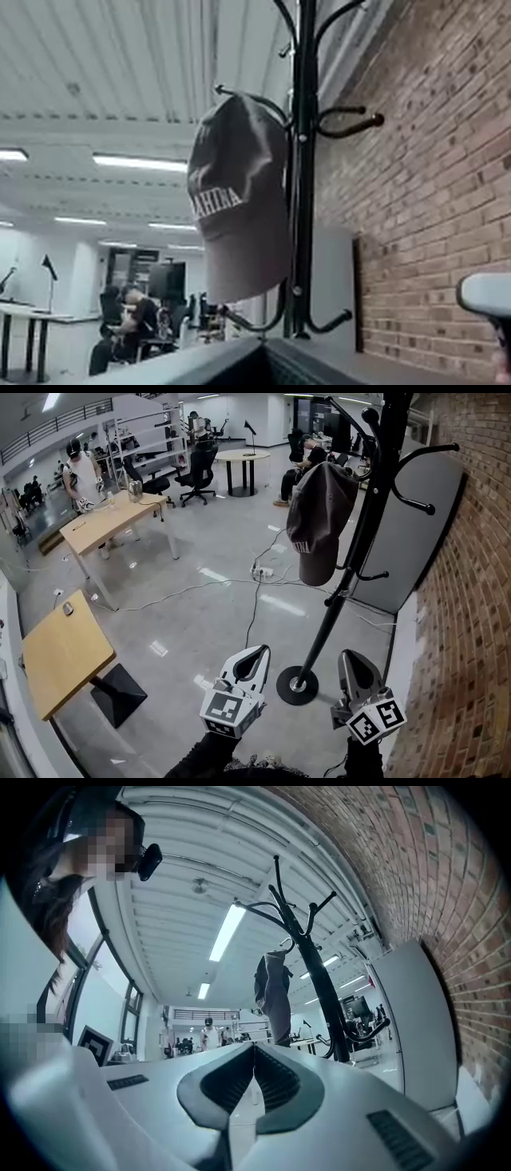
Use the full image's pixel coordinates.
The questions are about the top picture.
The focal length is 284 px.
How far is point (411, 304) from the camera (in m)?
1.05
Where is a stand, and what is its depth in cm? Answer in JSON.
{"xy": [305, 162], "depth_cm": 45.7}
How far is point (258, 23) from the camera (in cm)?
184.4
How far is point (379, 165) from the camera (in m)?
1.39
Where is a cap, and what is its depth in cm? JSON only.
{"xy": [237, 194], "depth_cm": 32.1}
